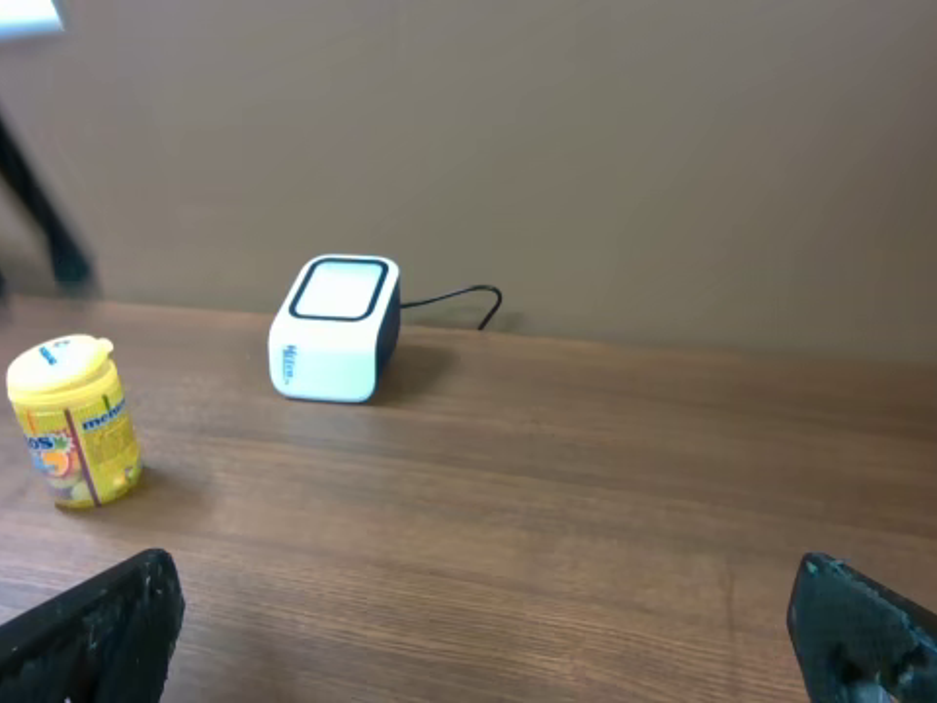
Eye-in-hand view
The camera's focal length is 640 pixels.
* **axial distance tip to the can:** 25 centimetres
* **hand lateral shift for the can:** 24 centimetres to the left
